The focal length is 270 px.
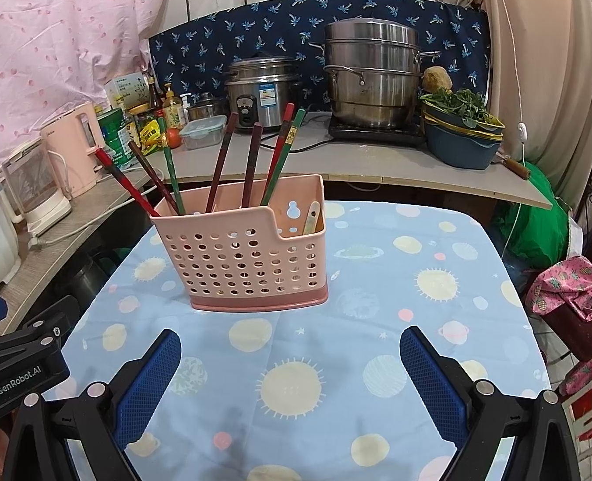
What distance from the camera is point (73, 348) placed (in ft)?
0.925

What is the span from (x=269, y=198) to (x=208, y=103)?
914 mm

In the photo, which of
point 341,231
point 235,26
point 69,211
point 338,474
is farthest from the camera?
point 235,26

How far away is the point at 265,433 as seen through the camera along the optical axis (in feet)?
0.689

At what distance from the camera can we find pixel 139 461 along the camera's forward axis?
0.173m

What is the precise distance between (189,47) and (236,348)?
4.037 feet

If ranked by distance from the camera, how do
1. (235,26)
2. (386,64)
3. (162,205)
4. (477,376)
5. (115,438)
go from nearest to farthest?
(115,438), (477,376), (162,205), (386,64), (235,26)

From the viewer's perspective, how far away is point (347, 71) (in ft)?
2.005

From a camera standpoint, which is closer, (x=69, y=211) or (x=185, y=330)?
(x=185, y=330)

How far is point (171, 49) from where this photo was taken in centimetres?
91.5

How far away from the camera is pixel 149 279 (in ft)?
1.302

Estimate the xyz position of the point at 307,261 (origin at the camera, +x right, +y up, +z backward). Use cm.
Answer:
(1.2, -2.2, -29.6)

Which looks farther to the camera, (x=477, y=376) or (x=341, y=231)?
(x=341, y=231)

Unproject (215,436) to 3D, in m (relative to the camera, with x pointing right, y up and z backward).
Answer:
(-0.079, -0.191, -0.206)

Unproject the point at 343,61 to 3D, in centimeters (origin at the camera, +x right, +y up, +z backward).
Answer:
(13.1, 48.9, -61.4)

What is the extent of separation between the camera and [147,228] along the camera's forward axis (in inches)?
28.60

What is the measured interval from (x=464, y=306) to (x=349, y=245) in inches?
7.87

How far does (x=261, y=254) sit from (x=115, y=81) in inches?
44.23

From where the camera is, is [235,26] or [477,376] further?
[235,26]

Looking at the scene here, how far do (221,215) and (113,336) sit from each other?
252mm

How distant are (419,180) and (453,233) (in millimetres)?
159

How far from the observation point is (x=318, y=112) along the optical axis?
107.8 cm

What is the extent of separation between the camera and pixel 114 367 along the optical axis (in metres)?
0.265
